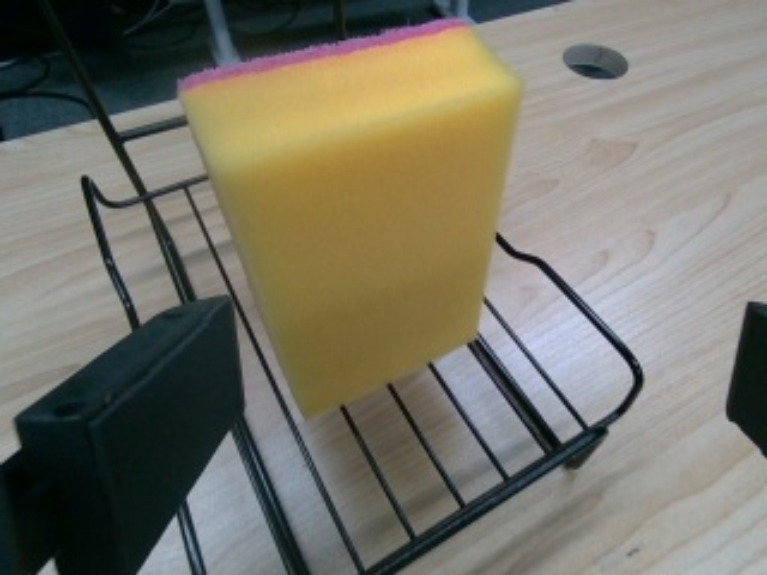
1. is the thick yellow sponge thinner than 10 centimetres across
yep
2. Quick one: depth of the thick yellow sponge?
10.3 centimetres
